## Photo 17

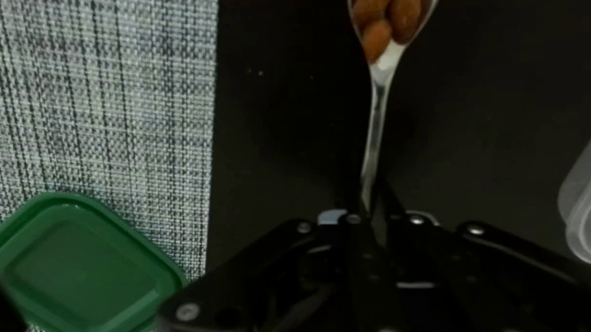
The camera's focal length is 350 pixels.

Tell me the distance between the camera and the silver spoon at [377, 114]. 15.0 cm.
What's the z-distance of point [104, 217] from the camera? 16.7 cm.
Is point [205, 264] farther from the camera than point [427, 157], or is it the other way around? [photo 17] Point [205, 264].
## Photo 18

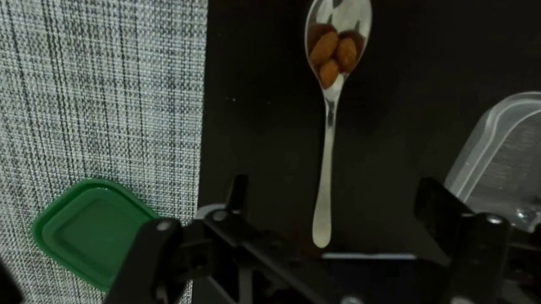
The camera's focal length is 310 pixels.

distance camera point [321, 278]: 7.6 cm.
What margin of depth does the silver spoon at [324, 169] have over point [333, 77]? 2.9 cm.
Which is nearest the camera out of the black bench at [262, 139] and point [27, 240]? The black bench at [262, 139].
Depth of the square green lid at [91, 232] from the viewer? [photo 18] 22.4 cm.
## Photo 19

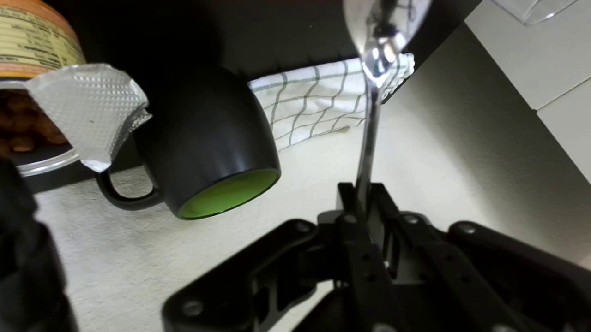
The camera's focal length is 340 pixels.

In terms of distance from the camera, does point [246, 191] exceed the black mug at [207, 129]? Yes.
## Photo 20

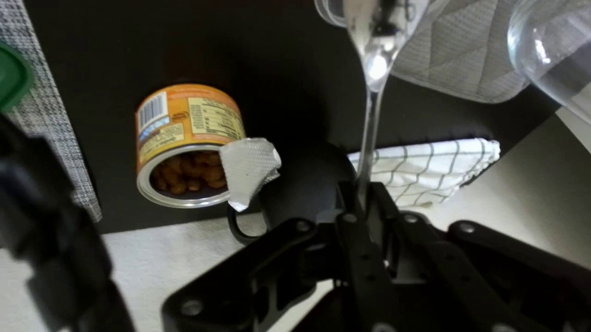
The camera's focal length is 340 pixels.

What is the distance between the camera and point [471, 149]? 43.8 cm.
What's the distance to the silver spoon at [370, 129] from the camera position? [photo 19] 15.2 cm.
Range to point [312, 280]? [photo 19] 12.4 cm.
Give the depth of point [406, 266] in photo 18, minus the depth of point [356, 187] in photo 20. -7.2 cm.
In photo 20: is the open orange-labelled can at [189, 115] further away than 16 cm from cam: Yes.
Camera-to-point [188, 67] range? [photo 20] 24.5 cm.
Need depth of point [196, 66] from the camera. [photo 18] 17.6 cm.
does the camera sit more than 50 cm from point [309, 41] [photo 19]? No.
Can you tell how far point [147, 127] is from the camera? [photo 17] 15.3 cm.
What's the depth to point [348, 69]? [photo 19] 37.6 cm.
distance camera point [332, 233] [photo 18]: 22.9 cm.
